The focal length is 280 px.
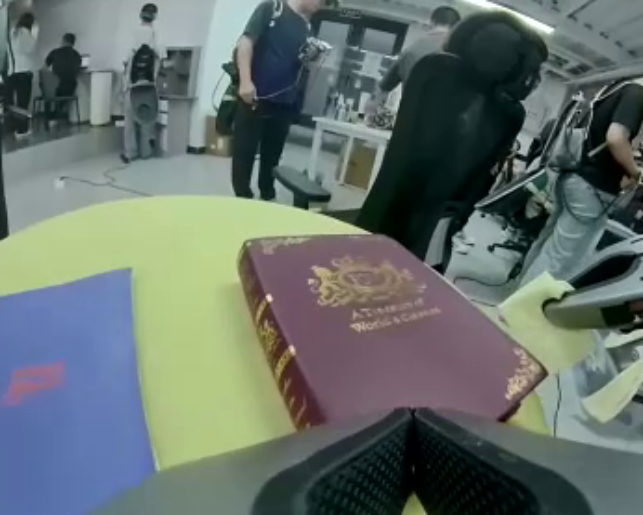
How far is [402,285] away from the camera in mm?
227

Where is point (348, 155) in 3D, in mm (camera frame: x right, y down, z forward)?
(305, -1311, 3521)

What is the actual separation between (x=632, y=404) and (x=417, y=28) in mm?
5690

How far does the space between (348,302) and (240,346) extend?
0.288ft

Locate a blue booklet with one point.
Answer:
(39, 406)

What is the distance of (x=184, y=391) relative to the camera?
0.171 meters

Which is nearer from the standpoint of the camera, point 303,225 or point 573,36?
point 303,225

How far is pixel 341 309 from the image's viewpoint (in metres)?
0.195

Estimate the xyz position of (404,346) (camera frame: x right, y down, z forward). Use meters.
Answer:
(0.051, 0.058, 0.169)

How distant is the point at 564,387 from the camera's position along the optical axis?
107.6cm

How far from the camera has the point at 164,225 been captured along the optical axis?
1.184ft

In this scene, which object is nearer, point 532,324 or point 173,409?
point 173,409

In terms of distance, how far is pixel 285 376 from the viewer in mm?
161

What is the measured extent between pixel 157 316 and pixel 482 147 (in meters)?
0.768

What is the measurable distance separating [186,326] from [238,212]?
0.241 m

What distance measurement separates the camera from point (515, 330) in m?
0.213

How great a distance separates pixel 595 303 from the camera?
0.460 feet
